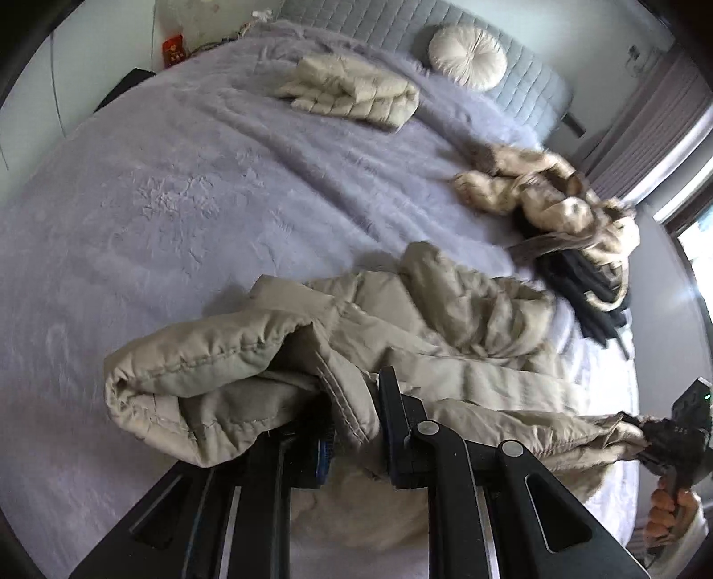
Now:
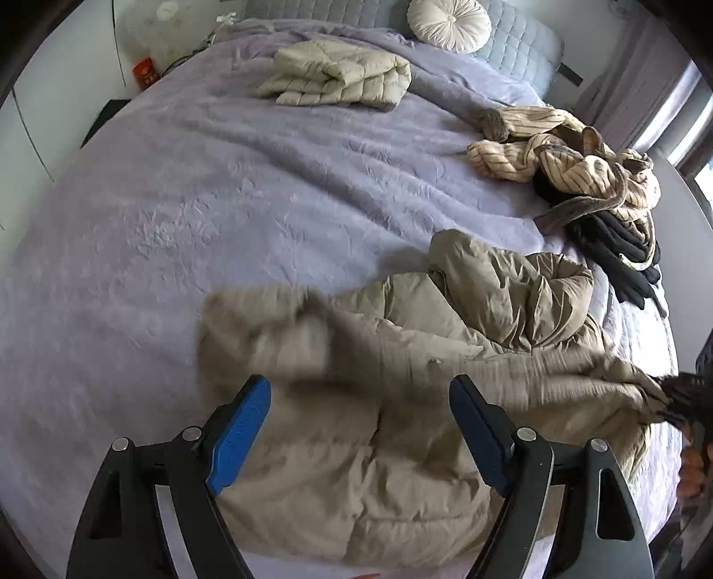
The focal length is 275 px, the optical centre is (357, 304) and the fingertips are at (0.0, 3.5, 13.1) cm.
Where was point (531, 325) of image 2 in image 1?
[487, 336]
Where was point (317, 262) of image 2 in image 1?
[300, 250]
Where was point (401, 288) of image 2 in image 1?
[371, 282]
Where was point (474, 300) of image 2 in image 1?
[434, 302]
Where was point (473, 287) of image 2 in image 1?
[434, 291]
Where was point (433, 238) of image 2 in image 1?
[407, 248]
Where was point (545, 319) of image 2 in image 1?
[501, 332]
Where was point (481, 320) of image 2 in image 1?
[439, 321]
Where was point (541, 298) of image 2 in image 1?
[497, 312]
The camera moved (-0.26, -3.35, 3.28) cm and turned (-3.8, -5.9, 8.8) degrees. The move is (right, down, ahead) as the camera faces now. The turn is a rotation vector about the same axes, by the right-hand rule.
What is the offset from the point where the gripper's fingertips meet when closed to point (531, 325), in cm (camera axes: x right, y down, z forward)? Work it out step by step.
In image 1: (487, 336)
Lens distortion: too large to triangulate
Estimated depth ≈ 25.9 cm
Right of the camera ≈ 19.2 cm
Down from the camera ≈ 2.3 cm
Offset = (right, down, depth) - fingertips = (19.2, 2.3, 25.9) - (0.0, 3.5, 13.1) = (19.2, -1.2, 12.8) cm
Would the fingertips close on that exact spot? no
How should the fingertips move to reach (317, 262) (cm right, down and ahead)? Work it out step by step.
In image 1: (300, 250)
Lens distortion: small
With the camera's turn undone = (300, 250) rotated by (3.8, 5.9, -8.8) degrees = (319, 239)
Disparity in y = 239 - 262 = -23 px
Pixels from centre = 239 - 304 = -65 px
Depth = (focal length · move down - pixels from centre · move ahead) / disparity = (275 · (-3.35) - (-65) · 3.28) / (-23) = (-921.25 - (-213.2)) / (-23) = -708.05 / (-23) = 30.8 cm
Right of the camera ≈ -4.6 cm
Down from the camera ≈ -4.8 cm
Offset = (right, down, depth) - fingertips = (-4.6, -4.8, 30.8) - (0.0, 3.5, 13.1) = (-4.6, -8.3, 17.7) cm
Would the fingertips close on that exact spot? no
